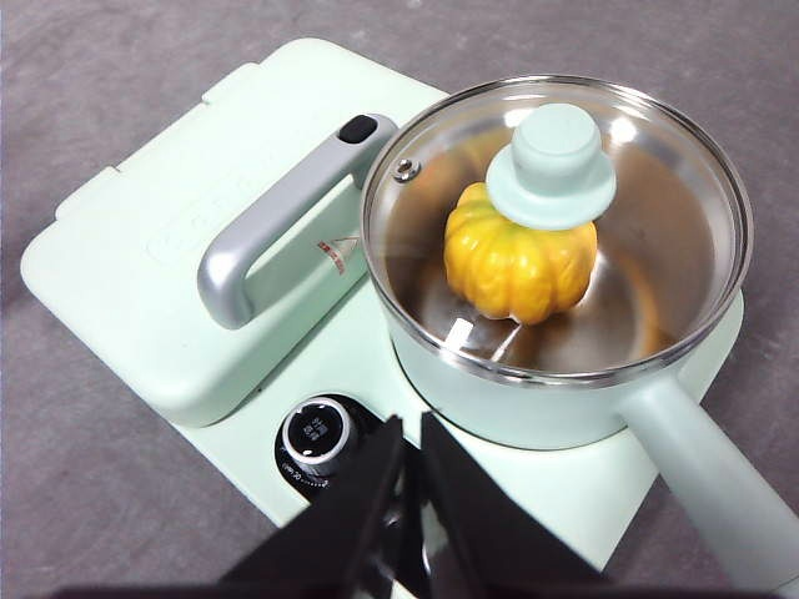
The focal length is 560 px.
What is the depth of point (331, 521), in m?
0.079
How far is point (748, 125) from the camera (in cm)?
44.1
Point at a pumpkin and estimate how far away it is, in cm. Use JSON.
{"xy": [519, 273], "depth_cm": 27.2}
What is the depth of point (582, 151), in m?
0.195
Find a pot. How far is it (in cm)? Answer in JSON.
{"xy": [558, 383], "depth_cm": 20.0}
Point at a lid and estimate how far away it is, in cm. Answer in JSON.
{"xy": [676, 227], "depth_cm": 25.2}
